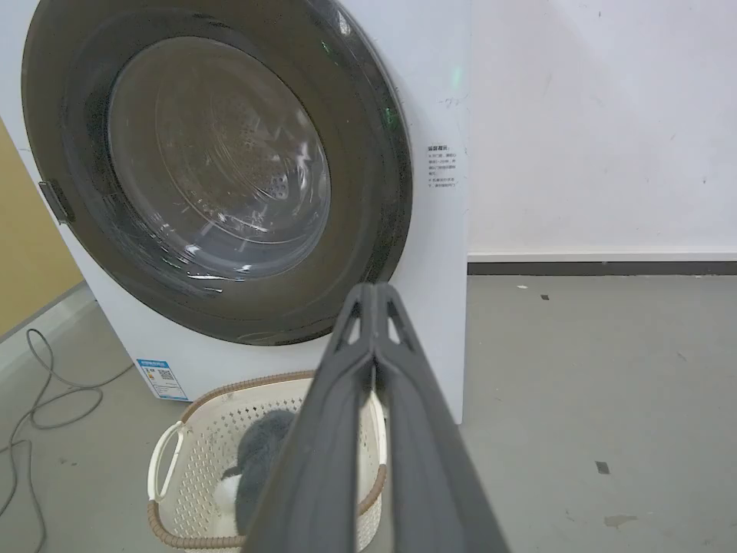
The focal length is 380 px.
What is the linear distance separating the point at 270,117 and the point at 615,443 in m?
0.730

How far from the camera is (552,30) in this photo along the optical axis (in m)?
0.738

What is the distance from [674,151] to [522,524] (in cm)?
83.9

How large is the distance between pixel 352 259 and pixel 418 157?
0.141 metres

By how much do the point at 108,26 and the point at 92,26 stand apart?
0.018m

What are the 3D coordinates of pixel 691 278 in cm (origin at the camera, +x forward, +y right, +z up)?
(95.6, 84.2, -0.5)

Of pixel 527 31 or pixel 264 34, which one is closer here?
pixel 264 34

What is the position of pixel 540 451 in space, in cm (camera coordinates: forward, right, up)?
(62.4, 28.7, -29.2)

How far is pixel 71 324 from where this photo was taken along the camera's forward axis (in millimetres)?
1133

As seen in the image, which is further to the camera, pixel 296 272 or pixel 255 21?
pixel 296 272

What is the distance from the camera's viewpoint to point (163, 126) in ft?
1.617

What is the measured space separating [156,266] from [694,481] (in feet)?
2.854

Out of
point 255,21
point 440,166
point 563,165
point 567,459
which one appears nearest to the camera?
point 255,21

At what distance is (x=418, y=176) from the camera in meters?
0.425

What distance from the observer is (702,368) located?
0.718m

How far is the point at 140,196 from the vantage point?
535 millimetres

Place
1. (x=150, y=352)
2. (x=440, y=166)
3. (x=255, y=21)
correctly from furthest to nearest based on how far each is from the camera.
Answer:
(x=150, y=352)
(x=440, y=166)
(x=255, y=21)

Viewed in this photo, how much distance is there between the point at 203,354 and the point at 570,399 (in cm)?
68.0

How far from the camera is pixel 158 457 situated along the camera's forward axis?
1.633 ft

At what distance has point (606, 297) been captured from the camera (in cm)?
93.5

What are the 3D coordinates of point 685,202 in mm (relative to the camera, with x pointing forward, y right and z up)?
(874, 756, 177)

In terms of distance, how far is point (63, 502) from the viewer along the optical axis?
2.088 ft

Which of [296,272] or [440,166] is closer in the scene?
[440,166]
